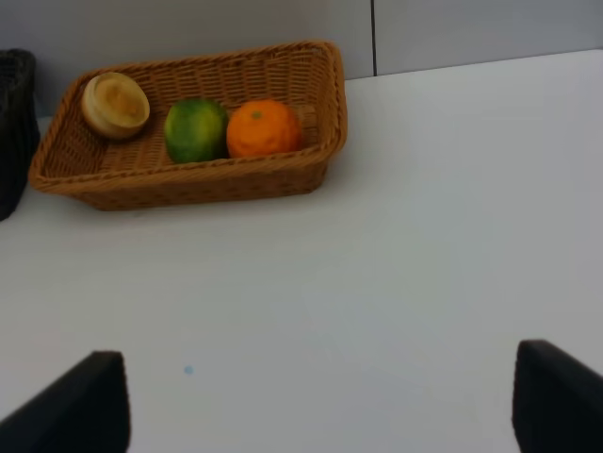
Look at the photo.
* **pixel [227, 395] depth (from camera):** 42 cm
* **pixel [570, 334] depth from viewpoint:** 42 cm
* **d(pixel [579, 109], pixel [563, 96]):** 3 cm
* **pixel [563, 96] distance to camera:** 60 cm
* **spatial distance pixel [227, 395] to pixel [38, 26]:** 47 cm
